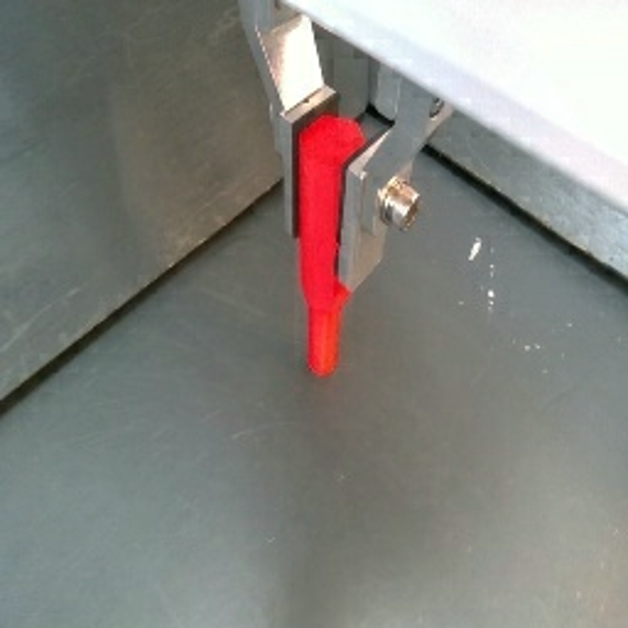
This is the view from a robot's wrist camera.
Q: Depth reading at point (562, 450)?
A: 0.182 m
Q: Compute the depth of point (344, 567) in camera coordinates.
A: 0.156 m
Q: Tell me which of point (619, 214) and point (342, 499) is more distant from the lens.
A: Point (619, 214)
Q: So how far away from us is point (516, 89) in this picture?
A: 0.062 m
